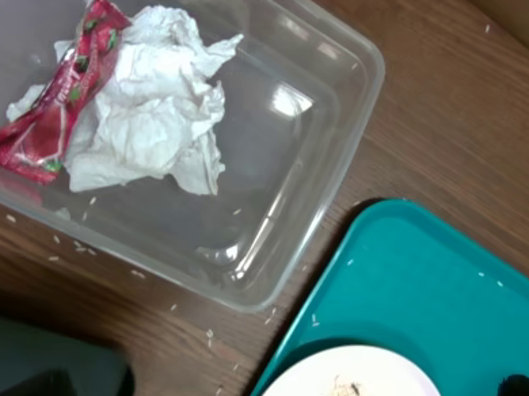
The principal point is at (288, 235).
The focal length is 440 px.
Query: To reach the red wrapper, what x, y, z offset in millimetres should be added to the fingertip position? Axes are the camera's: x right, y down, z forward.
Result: -175, -93, 198
